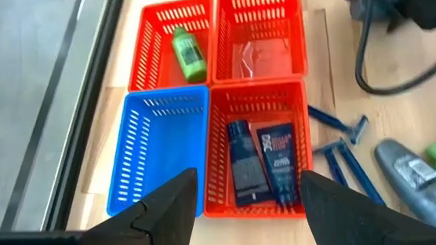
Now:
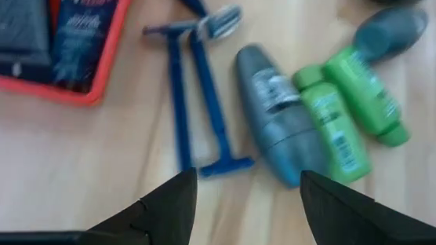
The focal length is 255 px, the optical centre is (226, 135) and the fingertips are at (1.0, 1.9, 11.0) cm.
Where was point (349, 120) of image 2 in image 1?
out of view
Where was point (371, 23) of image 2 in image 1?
out of view
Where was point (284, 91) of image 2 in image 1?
[424, 171]
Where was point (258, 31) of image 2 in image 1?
[384, 124]
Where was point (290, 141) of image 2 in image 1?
out of view
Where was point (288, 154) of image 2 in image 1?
out of view
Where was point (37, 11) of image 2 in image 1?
[257, 164]
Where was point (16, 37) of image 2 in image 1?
[251, 180]
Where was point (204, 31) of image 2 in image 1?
[348, 141]
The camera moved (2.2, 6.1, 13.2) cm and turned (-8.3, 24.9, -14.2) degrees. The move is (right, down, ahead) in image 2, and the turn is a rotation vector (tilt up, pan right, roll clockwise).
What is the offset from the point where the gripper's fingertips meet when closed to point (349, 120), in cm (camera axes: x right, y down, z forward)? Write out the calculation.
In image 1: out of view, so can't triangulate
Estimated depth ≈ 20.1 cm
Right of the camera = (x - centre x) · depth / focal length = (349 - 226) · 20.1 / 255 = 9.7 cm
Down from the camera = (y - centre y) · depth / focal length = (120 - 135) · 20.1 / 255 = -1.2 cm
Offset = (right, down, depth) - fingertips = (9.7, -1.2, 20.1) - (1.0, 1.9, 11.0) = (8.7, -3.1, 9.1) cm
Between the fingers? no
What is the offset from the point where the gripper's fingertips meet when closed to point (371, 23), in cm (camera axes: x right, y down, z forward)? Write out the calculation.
In image 1: out of view, so can't triangulate
Estimated depth ≈ 23.1 cm
Right of the camera ≈ 13.3 cm
Down from the camera ≈ -10.3 cm
Offset = (right, down, depth) - fingertips = (13.3, -10.3, 23.1) - (1.0, 1.9, 11.0) = (12.3, -12.2, 12.1) cm
Between the fingers? no
